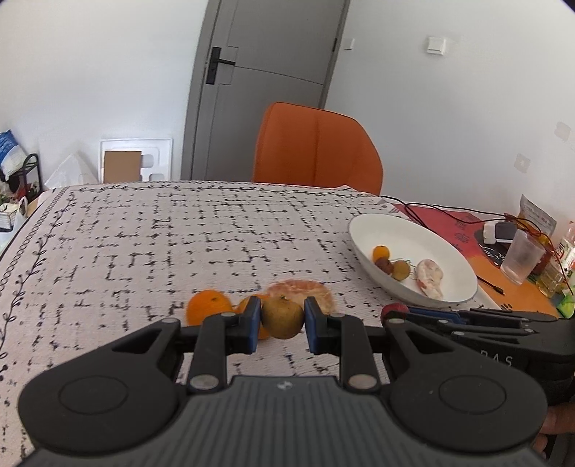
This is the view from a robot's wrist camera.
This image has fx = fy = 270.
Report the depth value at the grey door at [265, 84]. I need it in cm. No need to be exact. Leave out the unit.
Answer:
149
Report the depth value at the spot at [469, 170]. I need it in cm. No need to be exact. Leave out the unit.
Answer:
83
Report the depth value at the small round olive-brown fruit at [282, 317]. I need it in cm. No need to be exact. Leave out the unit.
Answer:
13
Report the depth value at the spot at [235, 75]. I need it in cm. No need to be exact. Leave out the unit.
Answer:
140
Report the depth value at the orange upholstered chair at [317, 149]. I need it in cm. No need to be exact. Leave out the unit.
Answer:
85
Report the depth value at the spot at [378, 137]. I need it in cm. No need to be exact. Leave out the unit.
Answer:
128
